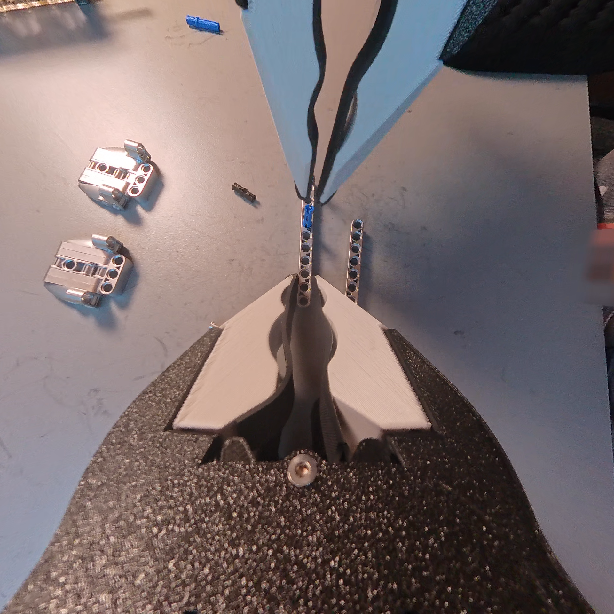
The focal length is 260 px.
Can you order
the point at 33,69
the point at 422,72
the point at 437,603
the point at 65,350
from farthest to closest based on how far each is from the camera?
the point at 33,69
the point at 65,350
the point at 422,72
the point at 437,603

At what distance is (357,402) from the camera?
7.0cm

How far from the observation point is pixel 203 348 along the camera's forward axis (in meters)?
0.087

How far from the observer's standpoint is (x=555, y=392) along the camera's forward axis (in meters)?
0.148

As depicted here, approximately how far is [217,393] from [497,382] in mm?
155

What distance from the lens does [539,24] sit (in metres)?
0.184

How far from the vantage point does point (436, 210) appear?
6.72 inches

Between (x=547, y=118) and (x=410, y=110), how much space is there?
0.104 m

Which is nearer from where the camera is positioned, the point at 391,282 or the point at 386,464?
the point at 386,464

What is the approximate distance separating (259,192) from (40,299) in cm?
13.9

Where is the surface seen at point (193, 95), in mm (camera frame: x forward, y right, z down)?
(180, -79, -148)

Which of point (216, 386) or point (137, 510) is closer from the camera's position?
point (137, 510)

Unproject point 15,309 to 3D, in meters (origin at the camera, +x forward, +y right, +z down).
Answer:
(0.142, -0.161, 0.001)

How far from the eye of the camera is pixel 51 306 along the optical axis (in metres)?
0.144

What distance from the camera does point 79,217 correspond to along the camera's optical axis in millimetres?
156

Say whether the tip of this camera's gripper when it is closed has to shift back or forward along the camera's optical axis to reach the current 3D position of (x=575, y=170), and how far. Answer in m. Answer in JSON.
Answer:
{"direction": "forward", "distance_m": 0.030}

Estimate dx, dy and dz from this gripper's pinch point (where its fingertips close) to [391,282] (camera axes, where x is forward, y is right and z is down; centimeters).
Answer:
(0.6, 5.2, -0.1)

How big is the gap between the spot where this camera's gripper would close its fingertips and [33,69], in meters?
0.241

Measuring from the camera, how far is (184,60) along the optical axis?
7.31 inches

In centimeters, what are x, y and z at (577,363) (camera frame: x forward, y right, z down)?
(15.3, 16.0, 3.4)

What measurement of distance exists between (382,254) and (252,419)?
0.130 meters

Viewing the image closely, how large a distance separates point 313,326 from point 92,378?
0.398 feet

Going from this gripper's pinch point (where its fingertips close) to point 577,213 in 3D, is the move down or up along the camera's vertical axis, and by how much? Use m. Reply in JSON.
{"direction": "up", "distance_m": 0.049}

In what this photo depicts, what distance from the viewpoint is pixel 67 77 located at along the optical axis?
177 millimetres

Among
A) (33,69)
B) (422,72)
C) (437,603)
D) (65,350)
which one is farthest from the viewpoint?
(33,69)

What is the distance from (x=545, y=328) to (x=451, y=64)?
20.6cm

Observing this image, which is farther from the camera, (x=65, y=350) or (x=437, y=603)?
(x=65, y=350)
